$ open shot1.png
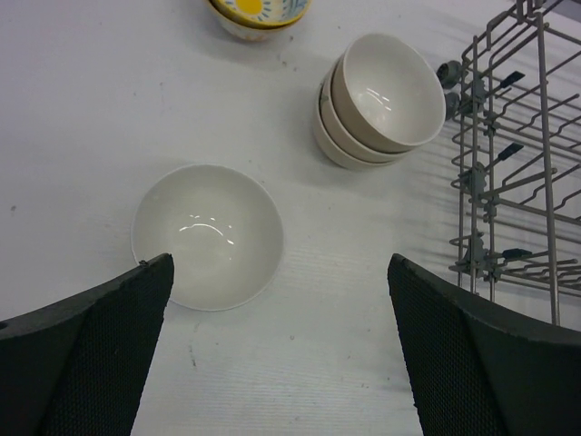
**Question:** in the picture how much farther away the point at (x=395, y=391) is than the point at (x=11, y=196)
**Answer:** Roughly 58 millimetres

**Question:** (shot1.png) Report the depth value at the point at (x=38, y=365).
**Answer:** Roughly 72 millimetres

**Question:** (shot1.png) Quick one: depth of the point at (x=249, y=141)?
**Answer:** Roughly 386 millimetres

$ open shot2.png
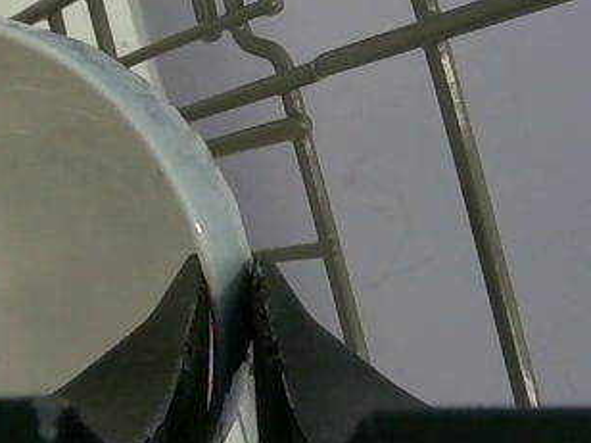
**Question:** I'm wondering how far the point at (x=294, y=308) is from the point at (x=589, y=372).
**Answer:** Roughly 257 millimetres

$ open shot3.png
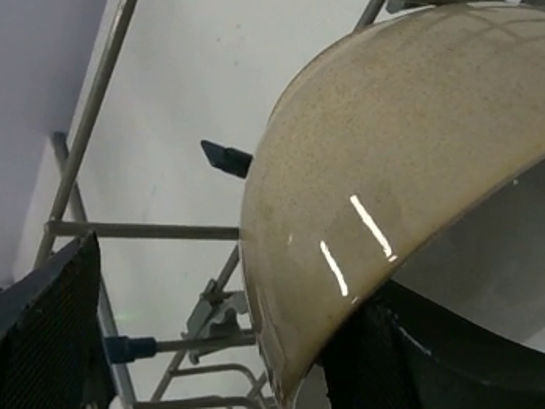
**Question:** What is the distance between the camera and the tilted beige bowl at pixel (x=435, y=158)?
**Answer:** Roughly 97 millimetres

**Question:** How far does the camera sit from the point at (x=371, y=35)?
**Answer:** Roughly 130 millimetres

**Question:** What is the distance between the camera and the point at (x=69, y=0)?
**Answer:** Roughly 687 millimetres

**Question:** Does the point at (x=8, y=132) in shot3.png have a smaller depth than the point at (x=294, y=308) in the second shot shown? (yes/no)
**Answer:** No

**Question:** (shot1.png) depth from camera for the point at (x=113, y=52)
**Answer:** Roughly 364 millimetres

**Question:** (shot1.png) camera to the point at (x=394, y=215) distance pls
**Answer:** Roughly 415 millimetres

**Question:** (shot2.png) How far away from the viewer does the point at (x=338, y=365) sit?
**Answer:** Roughly 94 millimetres

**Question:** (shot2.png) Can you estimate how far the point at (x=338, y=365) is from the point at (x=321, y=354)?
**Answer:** Roughly 4 millimetres

